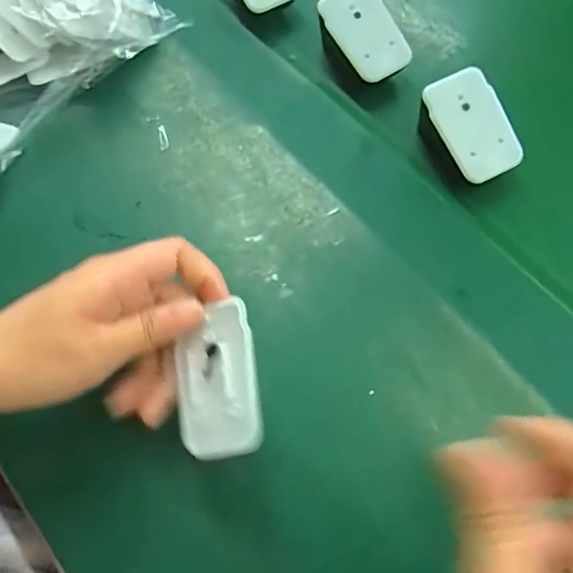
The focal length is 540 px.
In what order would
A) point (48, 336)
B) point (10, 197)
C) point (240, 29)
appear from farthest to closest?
point (240, 29), point (10, 197), point (48, 336)

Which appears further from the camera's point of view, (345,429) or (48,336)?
(345,429)

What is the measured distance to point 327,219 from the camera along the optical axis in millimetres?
341

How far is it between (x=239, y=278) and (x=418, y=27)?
0.773 feet

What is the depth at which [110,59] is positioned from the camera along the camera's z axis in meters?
0.361

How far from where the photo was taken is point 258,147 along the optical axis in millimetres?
357

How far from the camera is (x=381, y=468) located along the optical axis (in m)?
0.343

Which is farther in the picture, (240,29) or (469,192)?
(240,29)

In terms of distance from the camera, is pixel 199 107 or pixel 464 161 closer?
pixel 464 161

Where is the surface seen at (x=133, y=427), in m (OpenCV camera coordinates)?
(-0.088, 0.081, 0.316)

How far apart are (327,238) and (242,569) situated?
8.07 inches

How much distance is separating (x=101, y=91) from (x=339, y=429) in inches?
10.88

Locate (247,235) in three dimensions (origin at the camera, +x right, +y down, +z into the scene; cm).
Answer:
(-2.4, -3.2, 33.8)

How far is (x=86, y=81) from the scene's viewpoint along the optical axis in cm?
35.9

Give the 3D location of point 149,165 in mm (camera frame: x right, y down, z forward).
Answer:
(-92, -81, 358)

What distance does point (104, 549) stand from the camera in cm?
31.7

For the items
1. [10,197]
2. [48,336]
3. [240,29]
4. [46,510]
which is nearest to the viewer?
[48,336]

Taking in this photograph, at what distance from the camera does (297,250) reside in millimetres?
334

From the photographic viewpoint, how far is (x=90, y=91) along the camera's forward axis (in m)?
0.364

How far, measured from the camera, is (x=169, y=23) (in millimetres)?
381

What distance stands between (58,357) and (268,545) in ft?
0.620

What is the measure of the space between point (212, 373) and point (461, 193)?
20.7 centimetres

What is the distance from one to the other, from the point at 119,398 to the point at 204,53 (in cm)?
25.3
